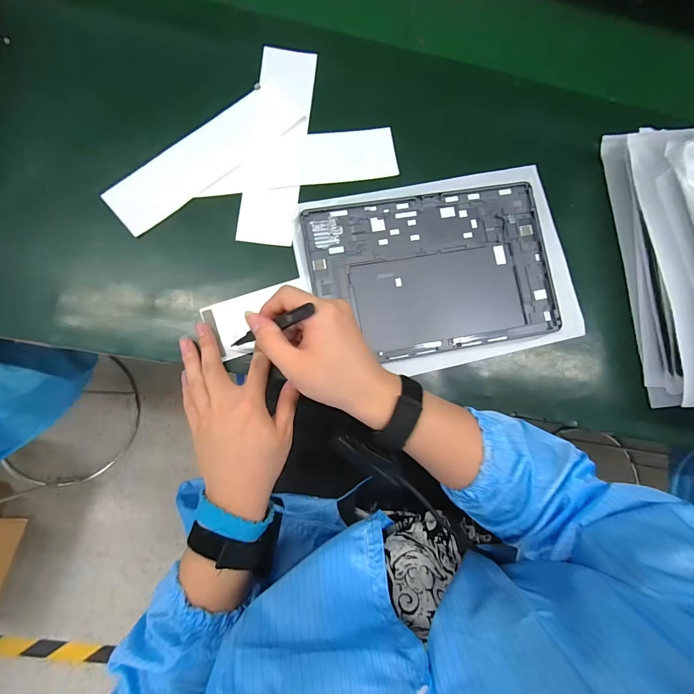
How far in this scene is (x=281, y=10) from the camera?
0.415 m

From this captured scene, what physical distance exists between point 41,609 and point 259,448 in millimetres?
1108

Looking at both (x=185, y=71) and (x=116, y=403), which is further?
(x=116, y=403)

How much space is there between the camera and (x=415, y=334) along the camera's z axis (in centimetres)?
36.5

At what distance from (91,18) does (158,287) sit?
320mm

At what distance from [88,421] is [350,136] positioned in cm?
102.2

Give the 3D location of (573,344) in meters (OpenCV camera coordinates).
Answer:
(0.244, -0.003, 0.379)

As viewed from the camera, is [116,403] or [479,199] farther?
[116,403]

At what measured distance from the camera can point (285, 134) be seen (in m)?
0.375

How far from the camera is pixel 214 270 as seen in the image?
1.165ft

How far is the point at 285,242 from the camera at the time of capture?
360 mm

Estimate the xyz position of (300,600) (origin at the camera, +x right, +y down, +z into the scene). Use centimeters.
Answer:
(-3.4, 18.5, 25.7)

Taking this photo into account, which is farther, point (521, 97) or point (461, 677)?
point (521, 97)

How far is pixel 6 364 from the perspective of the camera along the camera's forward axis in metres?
0.472

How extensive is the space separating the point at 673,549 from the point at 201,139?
52.7 cm

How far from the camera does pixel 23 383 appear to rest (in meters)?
0.499

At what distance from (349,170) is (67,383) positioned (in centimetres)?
54.4

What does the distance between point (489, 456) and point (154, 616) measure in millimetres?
301

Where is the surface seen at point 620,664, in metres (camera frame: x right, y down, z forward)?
(0.139, 0.161, 0.178)

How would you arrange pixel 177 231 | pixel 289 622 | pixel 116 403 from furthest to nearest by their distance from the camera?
pixel 116 403, pixel 177 231, pixel 289 622

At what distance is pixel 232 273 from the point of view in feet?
1.175

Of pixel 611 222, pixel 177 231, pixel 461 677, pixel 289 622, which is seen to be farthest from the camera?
pixel 611 222

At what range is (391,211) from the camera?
1.226ft
